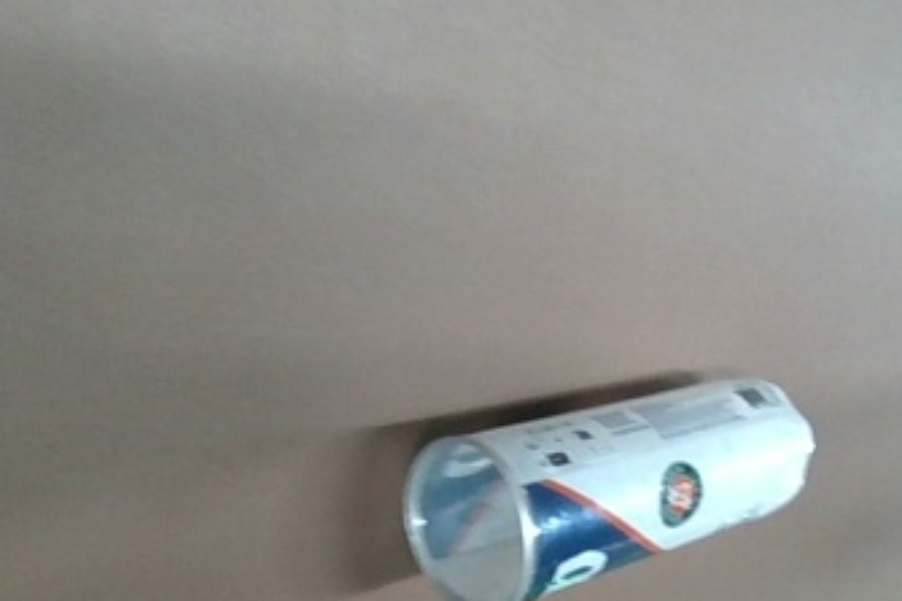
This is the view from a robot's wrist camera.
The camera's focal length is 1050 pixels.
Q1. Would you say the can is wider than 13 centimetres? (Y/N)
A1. N

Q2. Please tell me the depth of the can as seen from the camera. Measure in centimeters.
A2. 39.9 centimetres

